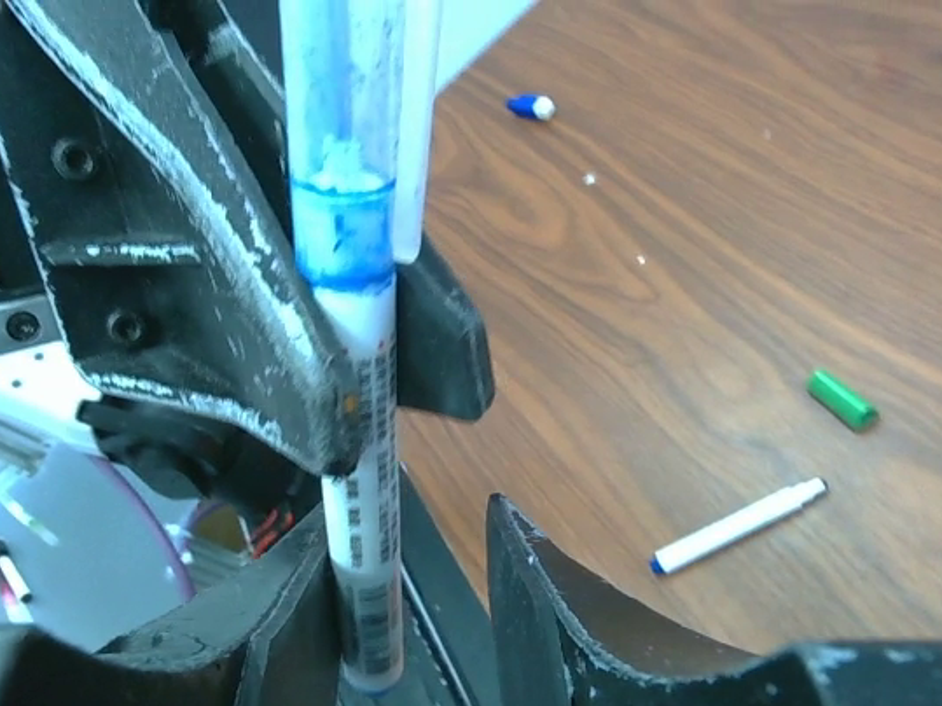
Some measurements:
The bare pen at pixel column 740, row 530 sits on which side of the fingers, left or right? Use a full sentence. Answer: Relative to the gripper, the bare pen at pixel column 740, row 530 is on the right.
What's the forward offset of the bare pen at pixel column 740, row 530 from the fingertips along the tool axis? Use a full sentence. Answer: The forward distance from the fingertips along the gripper's axis to the bare pen at pixel column 740, row 530 is 8.2 centimeters.
